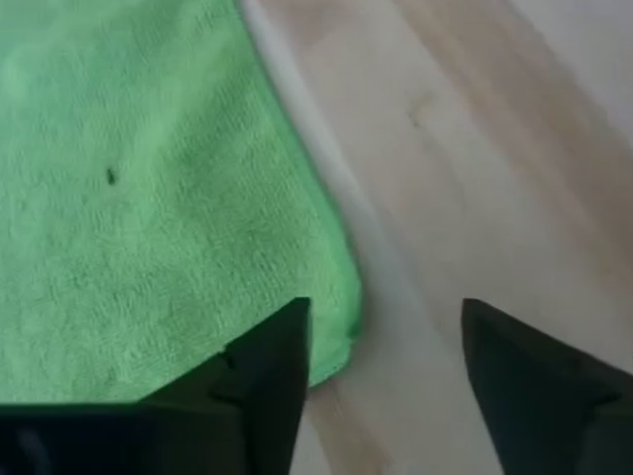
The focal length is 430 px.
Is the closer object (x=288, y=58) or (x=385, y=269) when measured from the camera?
(x=385, y=269)

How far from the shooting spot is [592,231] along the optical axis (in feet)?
0.393

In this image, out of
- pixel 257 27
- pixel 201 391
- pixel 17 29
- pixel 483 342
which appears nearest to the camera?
pixel 201 391

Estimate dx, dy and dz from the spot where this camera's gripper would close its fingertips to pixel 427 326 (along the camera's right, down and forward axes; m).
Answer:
(0.015, 0.007, 0.017)

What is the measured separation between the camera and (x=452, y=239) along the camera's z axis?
0.425 ft

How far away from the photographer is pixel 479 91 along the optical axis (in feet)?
0.457

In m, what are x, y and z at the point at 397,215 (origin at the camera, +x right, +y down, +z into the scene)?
(0.026, -0.007, 0.136)

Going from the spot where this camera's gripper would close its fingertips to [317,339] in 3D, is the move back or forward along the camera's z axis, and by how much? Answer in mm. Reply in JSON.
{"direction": "forward", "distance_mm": 24}

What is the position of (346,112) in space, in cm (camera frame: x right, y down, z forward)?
(1.1, -4.4, 15.0)

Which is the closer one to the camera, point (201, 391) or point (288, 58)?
point (201, 391)

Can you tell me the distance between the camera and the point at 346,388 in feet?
0.416

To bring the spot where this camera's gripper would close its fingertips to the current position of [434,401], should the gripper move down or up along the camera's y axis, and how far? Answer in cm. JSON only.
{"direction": "down", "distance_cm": 2.7}

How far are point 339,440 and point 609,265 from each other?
0.306ft

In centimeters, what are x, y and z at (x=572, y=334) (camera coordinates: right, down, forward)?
(7.2, 2.7, 11.5)

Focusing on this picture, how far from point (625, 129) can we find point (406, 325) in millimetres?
91

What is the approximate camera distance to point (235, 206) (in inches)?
5.96

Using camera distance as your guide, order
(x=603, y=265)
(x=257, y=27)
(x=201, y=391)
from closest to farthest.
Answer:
(x=201, y=391) → (x=603, y=265) → (x=257, y=27)

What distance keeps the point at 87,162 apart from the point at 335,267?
0.109 meters

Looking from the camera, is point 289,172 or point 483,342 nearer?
point 483,342

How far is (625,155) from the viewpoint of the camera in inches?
4.82

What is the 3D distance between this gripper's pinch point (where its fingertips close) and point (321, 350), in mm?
32

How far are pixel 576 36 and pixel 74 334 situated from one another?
7.87 inches

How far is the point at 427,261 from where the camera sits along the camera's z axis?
5.11 inches

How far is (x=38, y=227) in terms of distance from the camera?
0.171m

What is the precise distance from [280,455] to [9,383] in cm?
12.8

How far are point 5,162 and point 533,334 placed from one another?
0.671 feet

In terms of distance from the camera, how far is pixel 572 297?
117 mm
